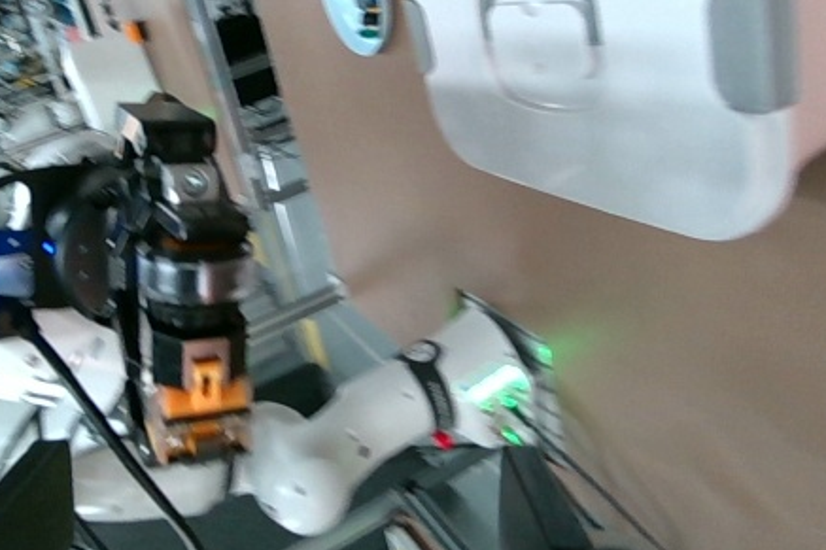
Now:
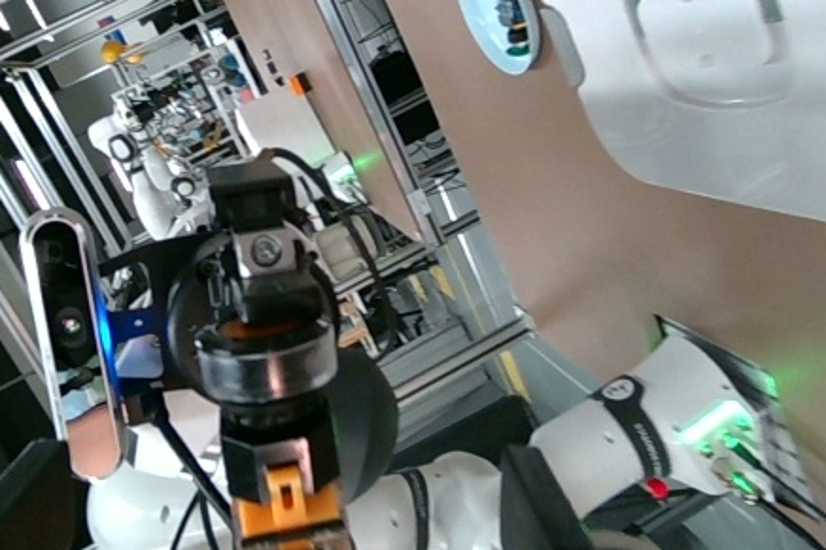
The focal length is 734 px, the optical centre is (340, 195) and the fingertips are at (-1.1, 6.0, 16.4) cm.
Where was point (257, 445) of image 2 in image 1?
[187, 340]
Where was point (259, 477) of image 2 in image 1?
[185, 367]
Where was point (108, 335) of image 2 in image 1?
out of view
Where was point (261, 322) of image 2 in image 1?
[195, 239]
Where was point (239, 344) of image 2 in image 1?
[176, 255]
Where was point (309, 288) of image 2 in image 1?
[234, 216]
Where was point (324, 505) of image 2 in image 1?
[236, 395]
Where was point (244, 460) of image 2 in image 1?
[173, 352]
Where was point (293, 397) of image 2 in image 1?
[219, 305]
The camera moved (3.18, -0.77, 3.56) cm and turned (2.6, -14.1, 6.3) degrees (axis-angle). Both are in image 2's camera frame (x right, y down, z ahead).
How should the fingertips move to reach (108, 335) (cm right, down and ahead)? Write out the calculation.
Match in image 1: out of view, so can't triangulate
Depth by eye ~ 32.9 cm
Right of the camera = (x - centre x) * depth / focal length = (108 - 340) * 32.9 / 734 = -10.4 cm
Down from the camera = (y - centre y) * depth / focal length = (335 - 195) * 32.9 / 734 = 6.3 cm
From the fingertips = (right, down, depth) - fingertips = (-10.4, 6.3, 32.9) - (-1.1, 6.0, 16.4) = (-9.3, 0.3, 16.5) cm
If I closed now, would that point be between the fingertips? no
